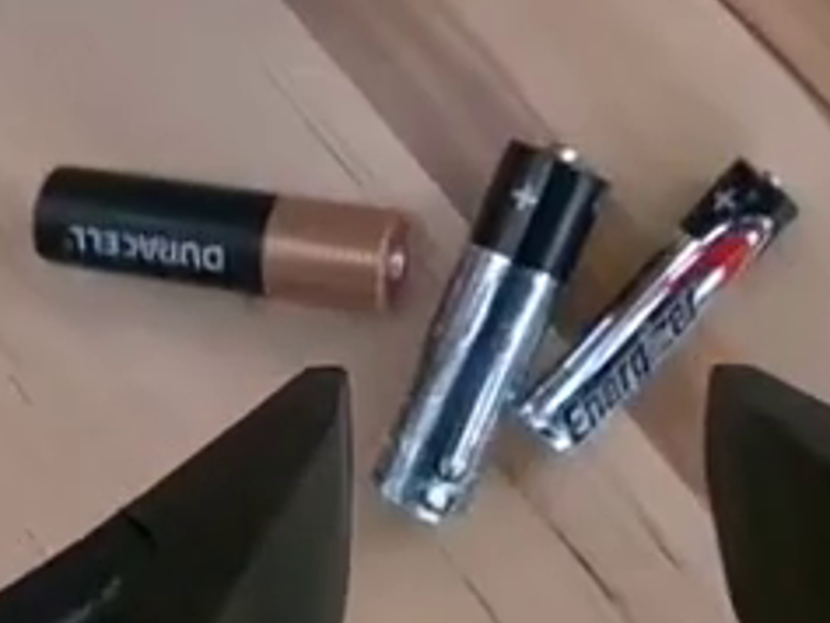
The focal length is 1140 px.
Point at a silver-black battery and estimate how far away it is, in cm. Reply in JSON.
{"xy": [544, 194], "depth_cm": 14.1}
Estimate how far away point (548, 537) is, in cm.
15.1
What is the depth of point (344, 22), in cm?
15.8
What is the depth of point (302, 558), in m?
0.081
